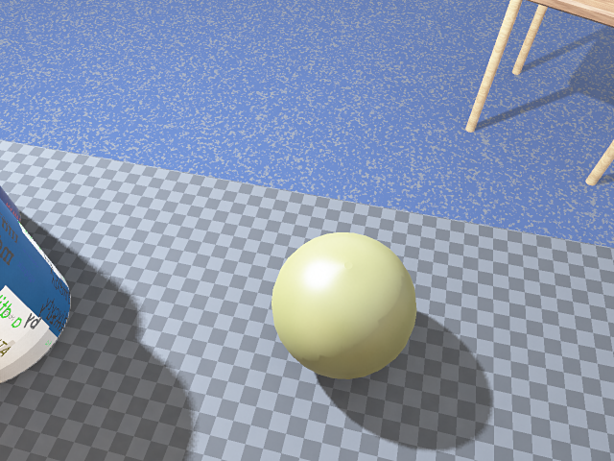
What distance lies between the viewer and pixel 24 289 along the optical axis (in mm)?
209

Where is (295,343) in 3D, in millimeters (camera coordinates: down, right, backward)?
(47, -5, -198)

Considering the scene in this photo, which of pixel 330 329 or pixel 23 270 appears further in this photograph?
pixel 23 270

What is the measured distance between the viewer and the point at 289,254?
0.276 m

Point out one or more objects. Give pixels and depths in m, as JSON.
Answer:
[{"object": "ball", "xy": [343, 305], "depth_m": 0.186}]

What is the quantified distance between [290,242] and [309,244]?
2.83 inches

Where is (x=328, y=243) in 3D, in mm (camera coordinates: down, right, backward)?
(6, 9, -203)

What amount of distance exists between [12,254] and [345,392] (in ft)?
0.532

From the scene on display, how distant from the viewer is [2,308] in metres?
0.200

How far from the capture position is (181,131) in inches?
58.99

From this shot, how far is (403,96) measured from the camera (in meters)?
1.602

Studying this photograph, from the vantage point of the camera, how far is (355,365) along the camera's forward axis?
194mm

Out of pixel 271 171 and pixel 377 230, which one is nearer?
pixel 377 230

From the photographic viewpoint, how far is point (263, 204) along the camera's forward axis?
29.9 centimetres

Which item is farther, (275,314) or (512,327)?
(512,327)

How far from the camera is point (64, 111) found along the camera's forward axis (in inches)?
61.21

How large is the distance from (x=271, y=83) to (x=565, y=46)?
112.7 cm
